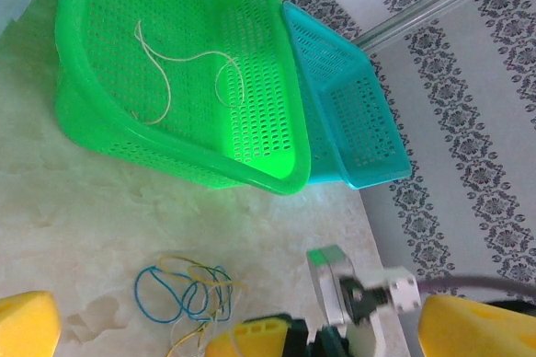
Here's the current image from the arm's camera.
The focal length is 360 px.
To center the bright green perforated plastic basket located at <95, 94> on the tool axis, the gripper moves 8.2 centimetres to the left and 2.5 centimetres up.
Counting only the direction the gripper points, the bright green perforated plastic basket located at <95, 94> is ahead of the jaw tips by 13.7 centimetres.
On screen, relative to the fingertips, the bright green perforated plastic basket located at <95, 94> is higher.
